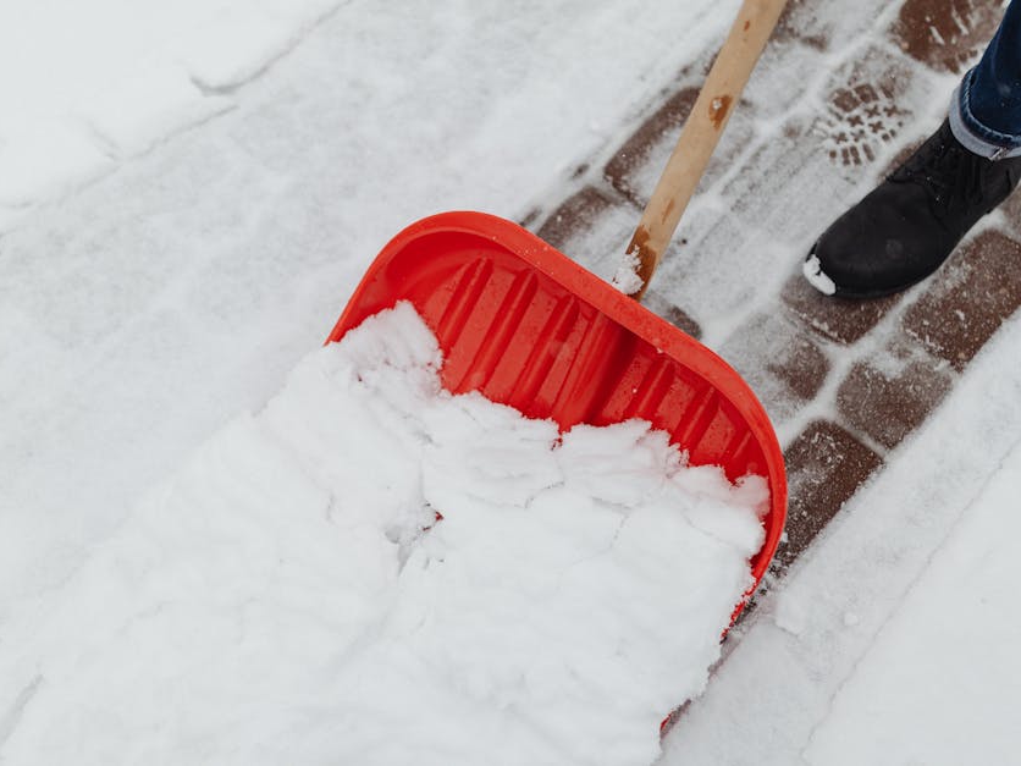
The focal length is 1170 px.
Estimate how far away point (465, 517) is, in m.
1.102
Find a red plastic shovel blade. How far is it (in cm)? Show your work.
Pixel: (568, 348)
Endpoints: (387, 247), (783, 462)
Apparent size = √((783 − 387)² + (462 − 247)²) = 451 px
Real size ≈ 44.2 cm
Depth = focal length × real size / apparent size = 1170 × 44.2 / 451 = 114.7 cm
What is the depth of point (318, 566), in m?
1.090
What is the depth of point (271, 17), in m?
1.491
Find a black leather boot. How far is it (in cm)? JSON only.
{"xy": [910, 220], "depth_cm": 133.9}
